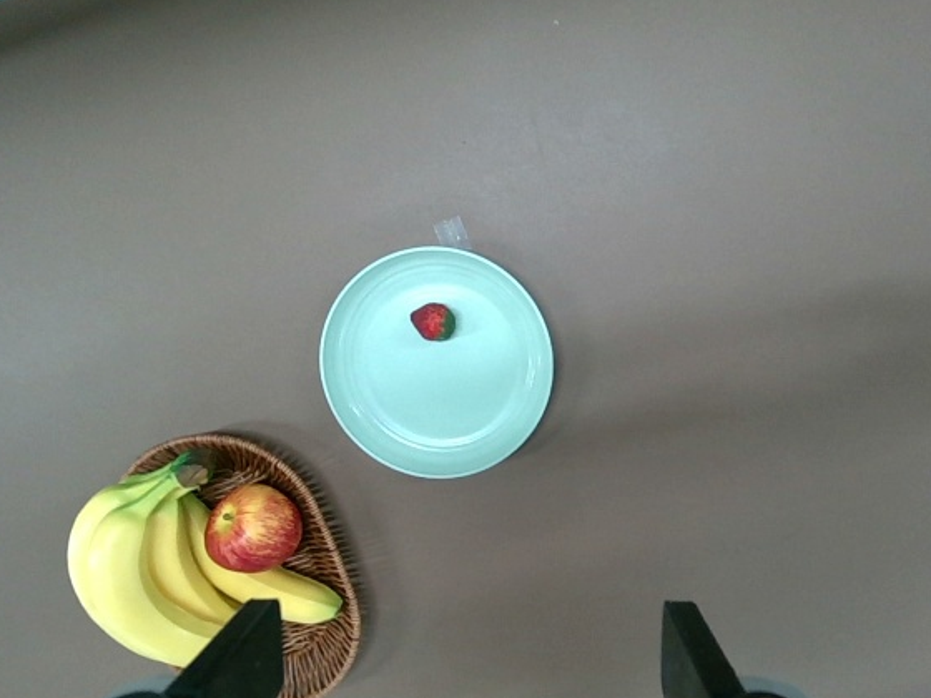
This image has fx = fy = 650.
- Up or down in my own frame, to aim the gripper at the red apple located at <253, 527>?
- down
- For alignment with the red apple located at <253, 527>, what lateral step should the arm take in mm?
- left: 207 millimetres
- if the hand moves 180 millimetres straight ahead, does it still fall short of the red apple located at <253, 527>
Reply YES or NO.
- YES
